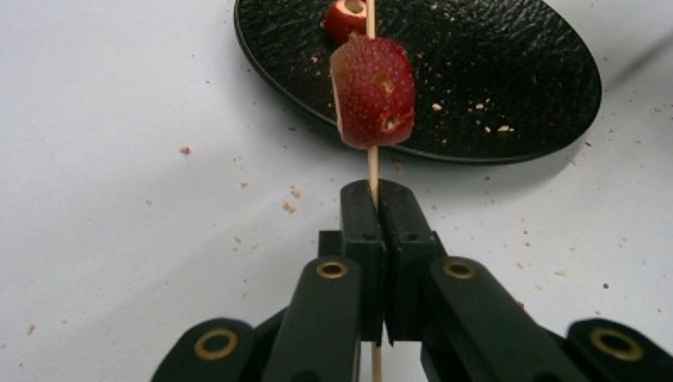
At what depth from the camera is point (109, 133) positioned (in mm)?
164

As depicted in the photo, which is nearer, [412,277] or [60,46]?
[412,277]

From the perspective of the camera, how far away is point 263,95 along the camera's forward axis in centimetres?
19.2

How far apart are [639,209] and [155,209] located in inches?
8.90

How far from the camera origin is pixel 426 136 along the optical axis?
6.49 inches

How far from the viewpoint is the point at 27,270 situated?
12.6 cm

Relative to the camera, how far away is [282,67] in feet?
0.58

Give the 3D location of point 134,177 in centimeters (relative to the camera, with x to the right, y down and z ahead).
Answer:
(-8.4, -0.6, 15.3)

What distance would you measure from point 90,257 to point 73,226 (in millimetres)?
16

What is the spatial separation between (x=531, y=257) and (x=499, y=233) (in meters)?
0.02

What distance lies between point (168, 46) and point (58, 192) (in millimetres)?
102

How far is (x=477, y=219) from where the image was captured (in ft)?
0.54

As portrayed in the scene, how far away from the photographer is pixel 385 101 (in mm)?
79

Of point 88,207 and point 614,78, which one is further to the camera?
point 614,78

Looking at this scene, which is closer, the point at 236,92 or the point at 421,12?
the point at 236,92

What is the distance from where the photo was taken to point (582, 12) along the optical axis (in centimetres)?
30.1

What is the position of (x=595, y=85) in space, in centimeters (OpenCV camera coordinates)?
(14.2, -5.8, 20.0)

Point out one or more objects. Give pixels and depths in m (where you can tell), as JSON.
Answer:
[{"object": "thin wooden skewer", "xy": [370, 160]}, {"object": "black plate", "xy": [500, 63], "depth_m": 0.222}]
